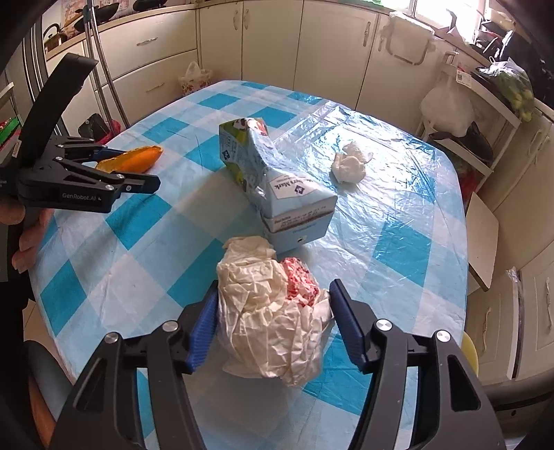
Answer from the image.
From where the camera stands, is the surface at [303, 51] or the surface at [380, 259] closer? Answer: The surface at [380, 259].
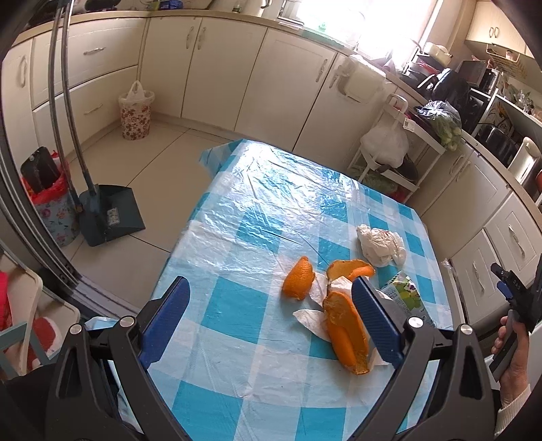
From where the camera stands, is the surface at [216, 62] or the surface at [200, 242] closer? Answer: The surface at [200, 242].
